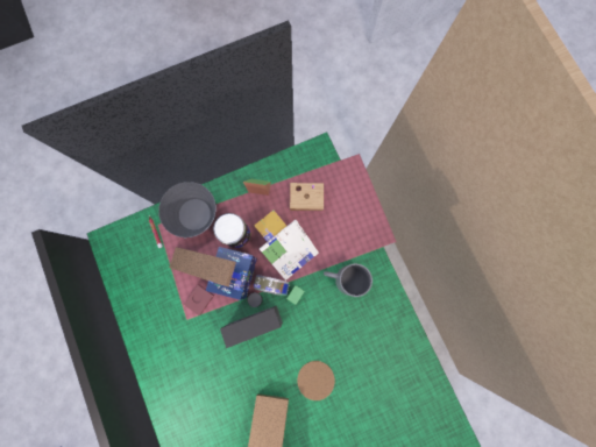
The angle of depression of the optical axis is 80°.
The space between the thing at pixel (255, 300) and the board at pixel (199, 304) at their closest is 89 mm.
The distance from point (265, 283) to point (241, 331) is 120 mm.
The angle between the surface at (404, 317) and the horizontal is 0°.
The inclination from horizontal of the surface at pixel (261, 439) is 11°.
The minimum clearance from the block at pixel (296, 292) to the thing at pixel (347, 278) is 65 mm.
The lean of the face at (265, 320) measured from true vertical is 90°.
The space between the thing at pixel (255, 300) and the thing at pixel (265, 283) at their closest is 10 mm.
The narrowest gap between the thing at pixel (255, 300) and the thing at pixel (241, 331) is 14 mm.
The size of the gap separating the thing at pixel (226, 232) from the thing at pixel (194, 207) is 18 mm.
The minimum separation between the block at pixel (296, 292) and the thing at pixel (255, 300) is 63 mm.
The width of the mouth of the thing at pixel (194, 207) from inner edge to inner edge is 141 mm.
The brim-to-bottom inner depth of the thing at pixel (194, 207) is 63 mm.
